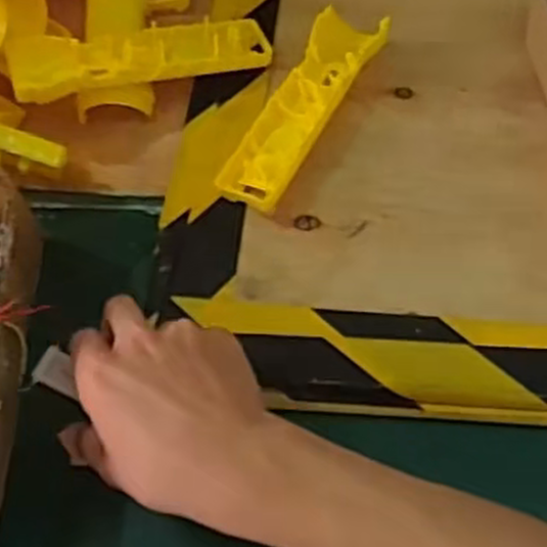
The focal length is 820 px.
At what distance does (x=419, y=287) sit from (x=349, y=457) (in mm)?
146

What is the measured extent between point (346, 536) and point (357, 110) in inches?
11.73

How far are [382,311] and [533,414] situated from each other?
0.343 ft

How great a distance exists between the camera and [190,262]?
50.6 cm

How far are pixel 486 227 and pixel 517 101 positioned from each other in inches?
4.28

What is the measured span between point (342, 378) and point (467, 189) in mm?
148

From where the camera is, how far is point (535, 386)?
0.453 metres

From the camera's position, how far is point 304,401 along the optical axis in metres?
0.466

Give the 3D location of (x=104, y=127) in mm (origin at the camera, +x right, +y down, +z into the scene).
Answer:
(-110, -98, 567)

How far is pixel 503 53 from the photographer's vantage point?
0.565 m

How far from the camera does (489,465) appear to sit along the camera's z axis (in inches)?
17.51

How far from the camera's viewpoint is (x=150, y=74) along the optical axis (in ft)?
1.779

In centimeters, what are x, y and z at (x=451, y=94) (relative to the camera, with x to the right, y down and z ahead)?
(12.3, -12.3, 55.2)

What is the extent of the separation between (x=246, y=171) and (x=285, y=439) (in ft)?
0.652

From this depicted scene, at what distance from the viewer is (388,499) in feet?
1.145

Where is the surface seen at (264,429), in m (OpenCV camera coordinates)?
(-0.003, 0.072, 0.382)

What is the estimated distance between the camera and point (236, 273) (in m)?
0.501

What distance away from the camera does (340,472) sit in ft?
1.182
